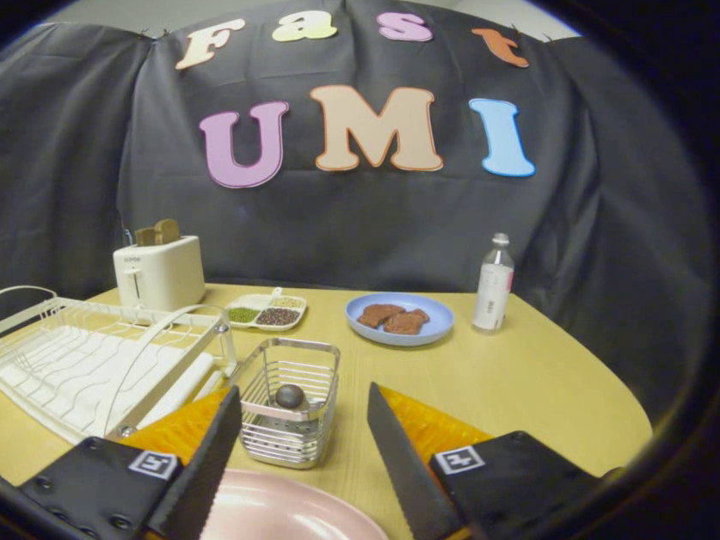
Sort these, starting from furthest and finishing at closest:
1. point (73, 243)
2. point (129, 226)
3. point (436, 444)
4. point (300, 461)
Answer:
point (129, 226) → point (73, 243) → point (300, 461) → point (436, 444)

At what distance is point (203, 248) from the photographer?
782mm

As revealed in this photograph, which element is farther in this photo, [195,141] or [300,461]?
[195,141]

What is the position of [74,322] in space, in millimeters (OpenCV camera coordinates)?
(-556, 115, 330)

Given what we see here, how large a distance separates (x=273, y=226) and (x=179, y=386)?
23.94 inches

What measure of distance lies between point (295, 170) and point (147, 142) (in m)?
0.568

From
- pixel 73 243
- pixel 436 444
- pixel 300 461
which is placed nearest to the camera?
pixel 436 444

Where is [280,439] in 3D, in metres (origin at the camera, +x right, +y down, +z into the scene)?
(-0.057, 0.155, 0.178)

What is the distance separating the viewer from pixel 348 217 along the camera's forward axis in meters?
0.764

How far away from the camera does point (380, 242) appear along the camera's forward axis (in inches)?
30.62

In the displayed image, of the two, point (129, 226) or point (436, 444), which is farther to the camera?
point (129, 226)

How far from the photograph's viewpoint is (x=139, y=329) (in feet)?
1.217

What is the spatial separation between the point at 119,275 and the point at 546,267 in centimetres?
105.9

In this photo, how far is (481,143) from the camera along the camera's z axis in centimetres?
68.7

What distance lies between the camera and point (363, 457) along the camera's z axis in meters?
0.203

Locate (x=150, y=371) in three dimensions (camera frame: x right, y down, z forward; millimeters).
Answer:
(-256, 146, 258)

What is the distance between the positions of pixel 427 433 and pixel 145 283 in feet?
1.615

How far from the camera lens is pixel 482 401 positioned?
28.9cm

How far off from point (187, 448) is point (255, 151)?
0.838m

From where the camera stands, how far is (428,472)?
6.3 cm

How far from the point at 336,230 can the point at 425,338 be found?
18.16 inches

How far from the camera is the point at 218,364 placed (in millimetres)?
319
